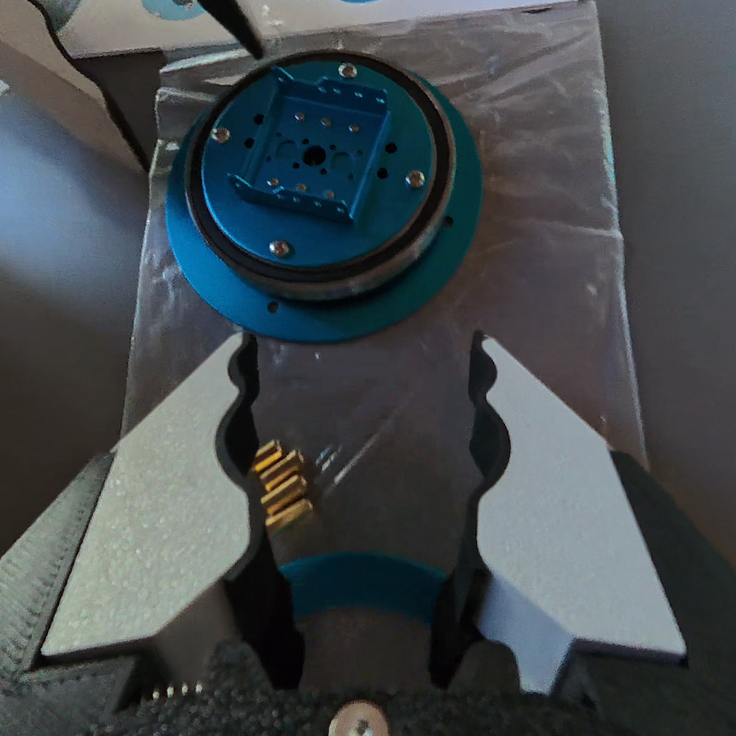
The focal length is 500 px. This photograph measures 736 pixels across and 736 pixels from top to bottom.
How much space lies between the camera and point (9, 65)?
15.7cm

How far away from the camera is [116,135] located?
17.3 centimetres

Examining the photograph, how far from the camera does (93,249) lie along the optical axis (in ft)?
0.647

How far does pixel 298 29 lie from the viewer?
216mm

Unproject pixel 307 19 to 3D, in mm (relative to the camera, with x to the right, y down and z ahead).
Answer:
(-25, -146, 217)

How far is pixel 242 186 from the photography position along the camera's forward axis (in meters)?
0.166

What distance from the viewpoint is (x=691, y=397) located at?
0.162 metres

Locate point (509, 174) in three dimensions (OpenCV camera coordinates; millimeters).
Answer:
(53, -72, 189)

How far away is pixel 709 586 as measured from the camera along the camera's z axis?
0.066 metres

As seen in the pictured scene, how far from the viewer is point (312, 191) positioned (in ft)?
0.561

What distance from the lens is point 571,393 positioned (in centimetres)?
16.6

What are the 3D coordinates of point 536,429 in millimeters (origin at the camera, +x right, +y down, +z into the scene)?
(33, 12, 96)
